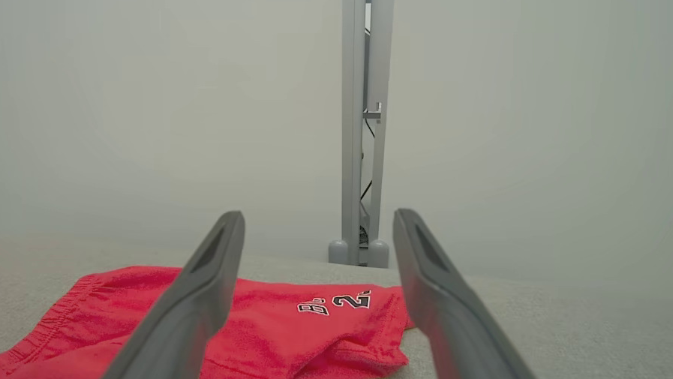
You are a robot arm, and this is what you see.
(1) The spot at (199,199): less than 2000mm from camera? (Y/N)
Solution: Y.
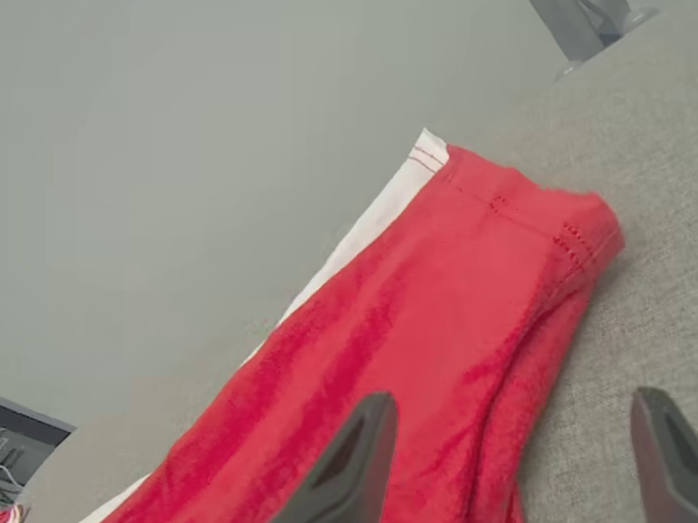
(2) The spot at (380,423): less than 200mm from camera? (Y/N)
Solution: Y.
